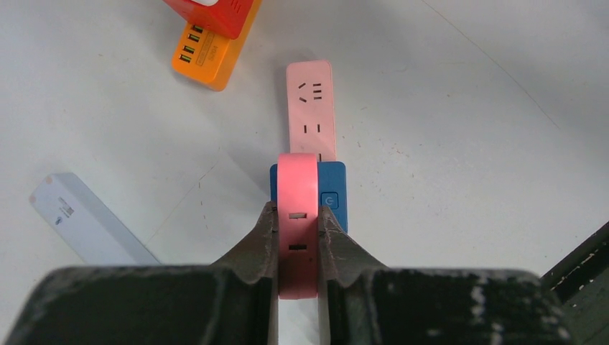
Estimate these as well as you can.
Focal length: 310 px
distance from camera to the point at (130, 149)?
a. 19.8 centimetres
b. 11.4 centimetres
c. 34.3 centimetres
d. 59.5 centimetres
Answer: c
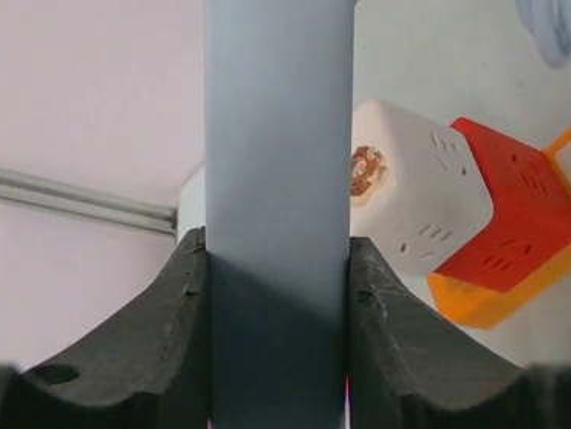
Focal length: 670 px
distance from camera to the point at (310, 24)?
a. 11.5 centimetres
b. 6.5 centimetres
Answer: a
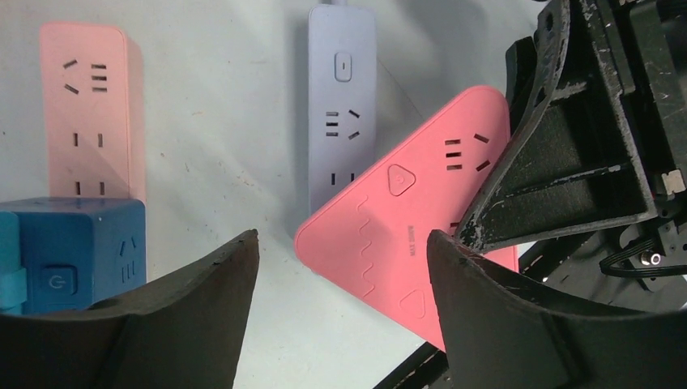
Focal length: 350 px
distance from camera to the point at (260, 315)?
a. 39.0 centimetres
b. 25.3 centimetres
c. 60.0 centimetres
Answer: b
